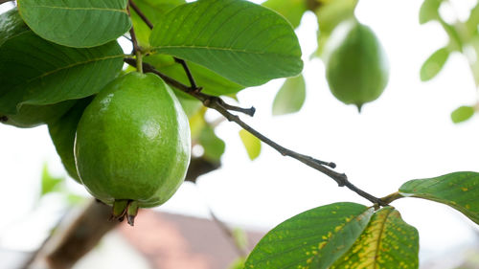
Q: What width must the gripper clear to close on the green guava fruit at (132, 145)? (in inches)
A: 2.7in.
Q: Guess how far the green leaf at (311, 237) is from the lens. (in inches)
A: 21.7in.
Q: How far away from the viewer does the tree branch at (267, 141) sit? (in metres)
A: 0.583m.
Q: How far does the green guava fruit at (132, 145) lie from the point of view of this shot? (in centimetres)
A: 52.3cm.
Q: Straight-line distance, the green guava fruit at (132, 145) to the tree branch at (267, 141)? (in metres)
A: 0.103m.
